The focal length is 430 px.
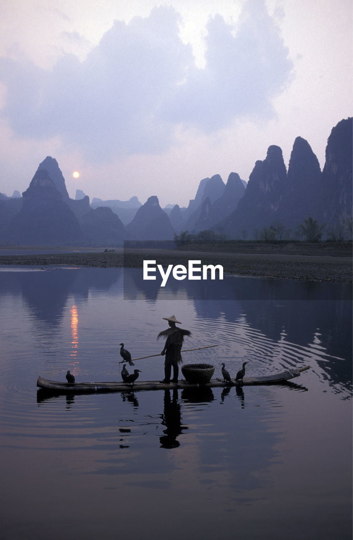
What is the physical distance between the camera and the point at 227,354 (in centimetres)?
1255

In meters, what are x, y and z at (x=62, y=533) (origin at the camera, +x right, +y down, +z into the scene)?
(-1.23, 2.84, 4.62)

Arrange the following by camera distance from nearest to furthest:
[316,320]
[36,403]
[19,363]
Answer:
[36,403], [19,363], [316,320]

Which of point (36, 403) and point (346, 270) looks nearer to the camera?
point (36, 403)

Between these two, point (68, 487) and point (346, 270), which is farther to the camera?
point (346, 270)

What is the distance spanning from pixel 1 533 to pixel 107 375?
571cm

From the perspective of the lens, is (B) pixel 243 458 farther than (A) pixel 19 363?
No

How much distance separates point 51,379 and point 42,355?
2.31 m

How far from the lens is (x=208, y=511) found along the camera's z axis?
5.04 m

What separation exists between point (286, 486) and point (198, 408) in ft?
9.78

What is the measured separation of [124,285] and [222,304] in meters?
11.2

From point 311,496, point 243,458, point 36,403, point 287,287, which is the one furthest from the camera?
point 287,287

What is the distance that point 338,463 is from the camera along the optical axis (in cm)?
625

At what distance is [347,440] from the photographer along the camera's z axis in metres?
6.98

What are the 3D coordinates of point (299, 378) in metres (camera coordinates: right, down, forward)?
(2.98, 2.62, 10.40)

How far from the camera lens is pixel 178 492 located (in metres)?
5.39

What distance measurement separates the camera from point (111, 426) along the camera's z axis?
743 cm

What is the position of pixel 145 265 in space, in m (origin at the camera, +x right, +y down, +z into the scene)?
(-3.76, -0.53, 51.66)

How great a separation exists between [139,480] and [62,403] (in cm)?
336

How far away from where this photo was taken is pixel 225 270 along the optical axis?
4656 centimetres

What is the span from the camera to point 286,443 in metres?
6.89

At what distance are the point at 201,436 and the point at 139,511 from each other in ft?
7.22

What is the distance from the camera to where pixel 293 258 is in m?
61.6
